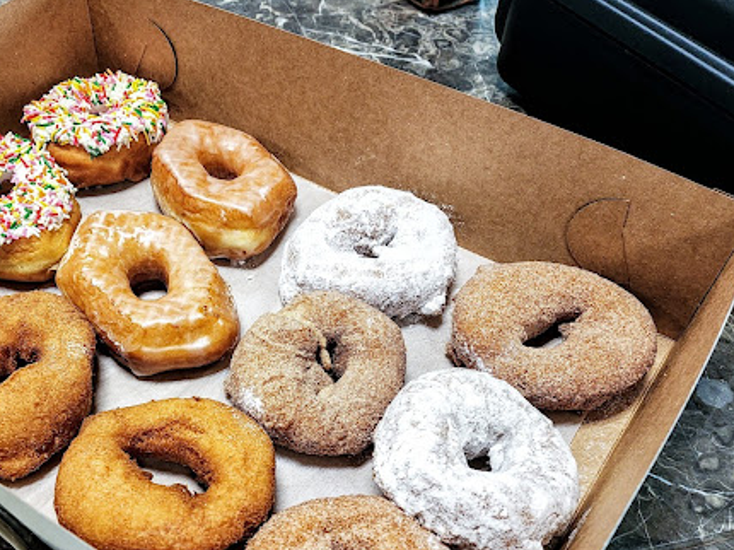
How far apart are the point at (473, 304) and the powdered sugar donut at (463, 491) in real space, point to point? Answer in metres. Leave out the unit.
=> 0.101
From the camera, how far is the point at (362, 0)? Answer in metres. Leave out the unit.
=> 0.627
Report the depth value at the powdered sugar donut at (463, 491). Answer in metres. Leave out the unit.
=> 0.429
